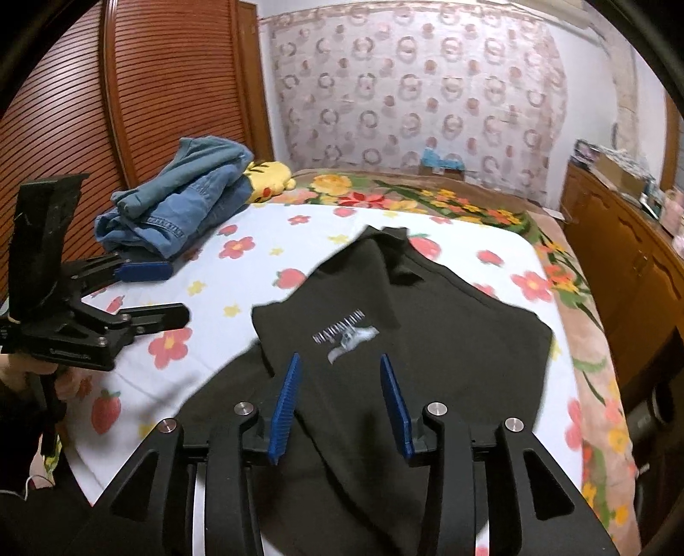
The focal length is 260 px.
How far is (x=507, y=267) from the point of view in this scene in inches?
10.92

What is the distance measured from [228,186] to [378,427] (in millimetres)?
407

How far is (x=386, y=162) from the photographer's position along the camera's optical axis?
187.8cm

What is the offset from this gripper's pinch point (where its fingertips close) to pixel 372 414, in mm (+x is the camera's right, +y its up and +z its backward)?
(20, -34, -24)

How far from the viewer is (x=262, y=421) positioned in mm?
78

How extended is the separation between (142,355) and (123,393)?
0.150ft

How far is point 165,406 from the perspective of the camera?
171 mm

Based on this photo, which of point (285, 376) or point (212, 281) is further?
point (212, 281)

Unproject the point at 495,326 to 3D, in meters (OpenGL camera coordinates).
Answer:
(0.134, -0.024, -0.202)

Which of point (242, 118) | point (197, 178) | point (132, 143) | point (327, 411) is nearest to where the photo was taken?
point (327, 411)

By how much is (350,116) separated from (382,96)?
0.295m

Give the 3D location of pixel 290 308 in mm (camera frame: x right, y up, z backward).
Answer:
(-41, -9, -232)

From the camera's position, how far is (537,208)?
106.7cm

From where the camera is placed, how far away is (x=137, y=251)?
29.8 cm

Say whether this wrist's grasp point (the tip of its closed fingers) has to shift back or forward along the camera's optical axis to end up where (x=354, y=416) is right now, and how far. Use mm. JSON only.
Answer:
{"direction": "forward", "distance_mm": 25}

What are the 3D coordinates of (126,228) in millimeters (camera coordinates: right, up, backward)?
(-280, 93, -271)

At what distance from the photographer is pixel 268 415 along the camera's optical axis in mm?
81

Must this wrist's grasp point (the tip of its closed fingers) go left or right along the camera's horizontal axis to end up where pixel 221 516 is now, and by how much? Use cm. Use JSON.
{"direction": "left", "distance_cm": 2.7}

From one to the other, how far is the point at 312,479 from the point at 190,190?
378mm

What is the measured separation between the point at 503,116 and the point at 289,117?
5.407 feet

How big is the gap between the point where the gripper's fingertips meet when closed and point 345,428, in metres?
0.046

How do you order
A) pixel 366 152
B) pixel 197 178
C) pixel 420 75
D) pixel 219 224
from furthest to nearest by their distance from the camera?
1. pixel 366 152
2. pixel 420 75
3. pixel 219 224
4. pixel 197 178

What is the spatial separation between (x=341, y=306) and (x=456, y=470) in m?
0.185

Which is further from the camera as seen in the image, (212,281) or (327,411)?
(212,281)

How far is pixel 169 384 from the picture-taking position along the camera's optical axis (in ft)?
0.614

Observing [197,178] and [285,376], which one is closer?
[285,376]

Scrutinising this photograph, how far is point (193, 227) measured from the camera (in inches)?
12.89
